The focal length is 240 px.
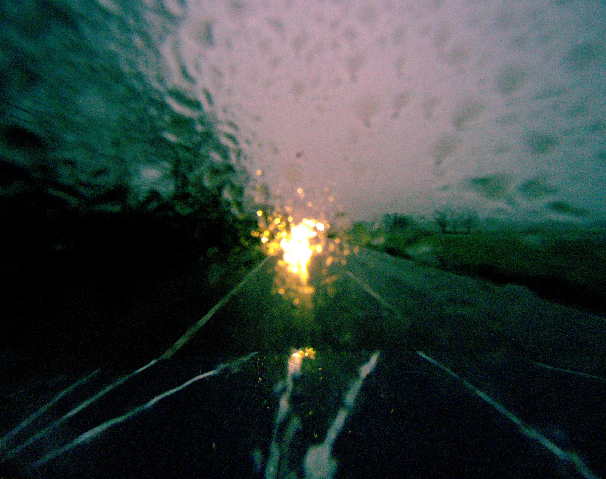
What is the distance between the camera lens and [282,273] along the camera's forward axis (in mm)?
9040

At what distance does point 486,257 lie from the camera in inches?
941

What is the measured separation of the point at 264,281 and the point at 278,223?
70648mm

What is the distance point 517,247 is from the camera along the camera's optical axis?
1387 inches

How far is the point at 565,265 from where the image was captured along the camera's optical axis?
749 inches

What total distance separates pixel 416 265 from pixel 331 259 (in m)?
3.89

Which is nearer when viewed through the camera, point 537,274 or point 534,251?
point 537,274

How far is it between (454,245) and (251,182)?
32.8m

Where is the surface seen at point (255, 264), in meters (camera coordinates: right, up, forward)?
(-2.56, -1.29, 12.55)

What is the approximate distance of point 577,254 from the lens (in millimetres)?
27014

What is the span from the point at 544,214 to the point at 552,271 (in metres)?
20.6

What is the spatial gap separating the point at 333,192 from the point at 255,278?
6.10 m

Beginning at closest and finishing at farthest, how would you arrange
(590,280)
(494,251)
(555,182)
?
(555,182) → (590,280) → (494,251)

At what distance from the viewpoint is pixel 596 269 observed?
17449 mm

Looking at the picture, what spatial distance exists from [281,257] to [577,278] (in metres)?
17.1

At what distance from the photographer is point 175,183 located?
20.6 meters

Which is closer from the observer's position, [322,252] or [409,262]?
[409,262]

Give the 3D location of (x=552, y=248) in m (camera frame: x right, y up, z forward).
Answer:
(35.16, -1.17, 34.73)

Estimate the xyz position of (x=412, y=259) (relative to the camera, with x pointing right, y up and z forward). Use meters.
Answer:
(6.04, -1.13, 13.46)

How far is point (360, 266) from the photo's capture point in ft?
33.3

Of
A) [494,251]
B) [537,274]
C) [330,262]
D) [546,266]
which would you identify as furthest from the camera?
[494,251]

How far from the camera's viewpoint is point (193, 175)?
886 inches

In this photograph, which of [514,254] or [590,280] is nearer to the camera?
[590,280]
